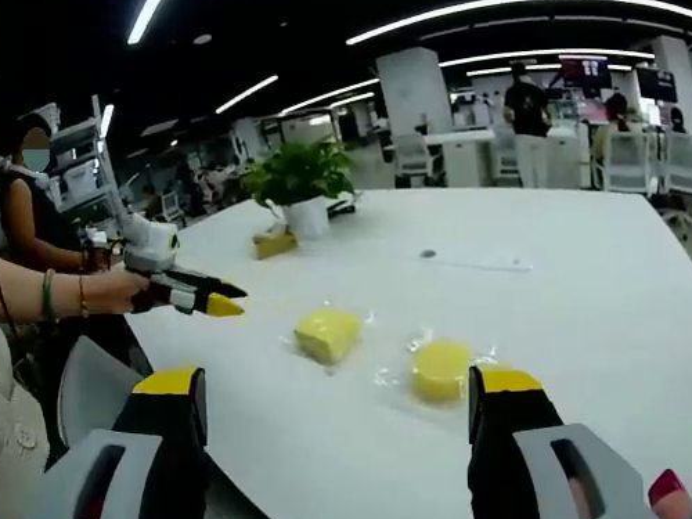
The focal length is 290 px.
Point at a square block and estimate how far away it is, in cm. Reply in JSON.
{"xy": [328, 334], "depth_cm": 42.1}
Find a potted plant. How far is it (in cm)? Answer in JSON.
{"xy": [299, 180], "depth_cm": 87.3}
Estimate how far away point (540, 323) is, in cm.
35.4
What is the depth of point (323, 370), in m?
0.405
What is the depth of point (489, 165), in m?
2.968
